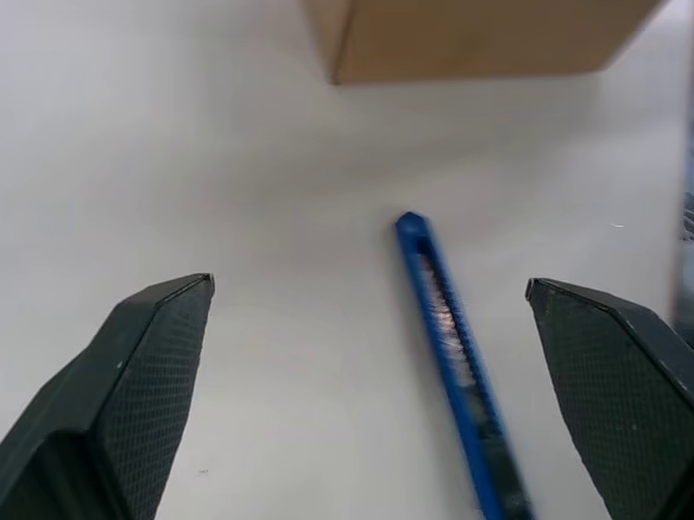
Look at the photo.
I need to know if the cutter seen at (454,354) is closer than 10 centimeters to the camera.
no
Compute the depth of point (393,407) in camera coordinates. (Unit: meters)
0.139 meters
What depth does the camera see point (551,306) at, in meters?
0.090 meters
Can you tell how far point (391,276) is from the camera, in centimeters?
15.7 centimeters
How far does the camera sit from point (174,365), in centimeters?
7.9 centimeters
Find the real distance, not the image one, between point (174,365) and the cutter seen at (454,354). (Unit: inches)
3.7 inches
